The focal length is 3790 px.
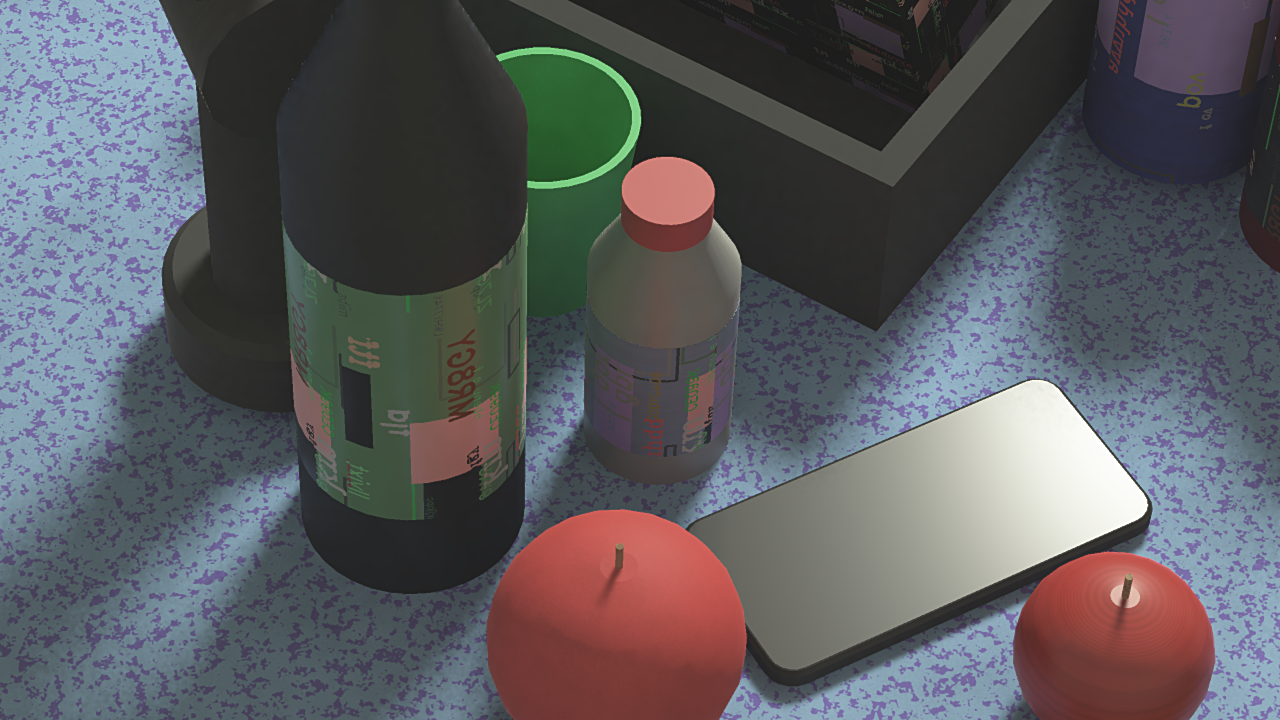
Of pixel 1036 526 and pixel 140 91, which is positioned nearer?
pixel 1036 526

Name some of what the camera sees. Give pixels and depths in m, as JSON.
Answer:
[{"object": "phone", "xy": [921, 529], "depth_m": 1.277}]

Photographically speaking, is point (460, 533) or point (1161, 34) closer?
point (460, 533)

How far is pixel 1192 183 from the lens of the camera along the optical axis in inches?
54.63

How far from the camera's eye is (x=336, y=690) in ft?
4.06

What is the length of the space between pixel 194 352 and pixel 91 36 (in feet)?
0.60

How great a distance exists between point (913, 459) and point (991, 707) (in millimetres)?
100

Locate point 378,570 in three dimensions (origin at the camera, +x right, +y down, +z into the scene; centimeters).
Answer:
(-8.7, 7.0, 125.6)

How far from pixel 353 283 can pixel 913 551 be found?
233mm

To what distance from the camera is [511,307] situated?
1184 millimetres

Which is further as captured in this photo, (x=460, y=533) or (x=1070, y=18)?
(x=1070, y=18)

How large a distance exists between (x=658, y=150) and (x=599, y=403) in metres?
0.12

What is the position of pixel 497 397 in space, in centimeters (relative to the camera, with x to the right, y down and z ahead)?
(-4.5, 1.2, 120.8)

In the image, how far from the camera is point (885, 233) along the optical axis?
1.31 meters

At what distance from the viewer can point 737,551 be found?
1269 millimetres

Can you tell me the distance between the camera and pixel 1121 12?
4.414 feet

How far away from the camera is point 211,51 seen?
1.18 meters

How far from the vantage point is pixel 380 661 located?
4.087ft
